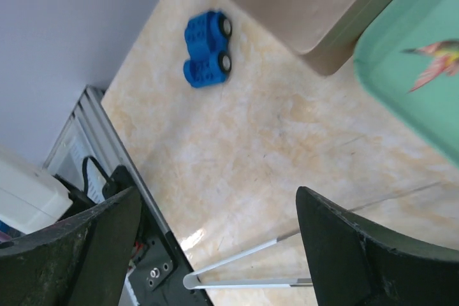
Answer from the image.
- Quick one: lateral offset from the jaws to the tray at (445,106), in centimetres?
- With respect to the gripper tips, the lateral displacement of the tray at (445,106) is 18.4 centimetres right.
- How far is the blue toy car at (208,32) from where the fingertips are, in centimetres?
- The Euclidean distance from the gripper fingertips to the blue toy car at (208,32) is 25.6 centimetres.
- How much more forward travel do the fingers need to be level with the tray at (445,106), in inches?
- The forward offset of the tray at (445,106) from the gripper's fingertips along the tool axis is 3.6 inches.
